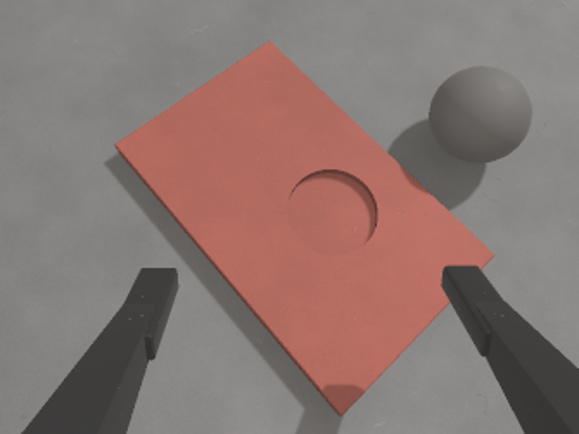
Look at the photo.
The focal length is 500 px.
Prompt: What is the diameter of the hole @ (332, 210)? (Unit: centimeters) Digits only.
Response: 3.6

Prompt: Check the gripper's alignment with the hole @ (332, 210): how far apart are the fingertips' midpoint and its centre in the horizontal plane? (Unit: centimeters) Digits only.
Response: 3.8

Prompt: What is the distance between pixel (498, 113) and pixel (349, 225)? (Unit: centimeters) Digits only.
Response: 7.0

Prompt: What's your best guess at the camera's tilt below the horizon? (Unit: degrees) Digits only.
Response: 70

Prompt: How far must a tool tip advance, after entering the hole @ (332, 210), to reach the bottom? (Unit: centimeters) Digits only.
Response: 0.4

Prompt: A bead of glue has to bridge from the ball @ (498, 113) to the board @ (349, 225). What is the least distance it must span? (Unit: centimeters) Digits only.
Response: 1.7

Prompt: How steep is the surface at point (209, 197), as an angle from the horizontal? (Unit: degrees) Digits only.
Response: 0

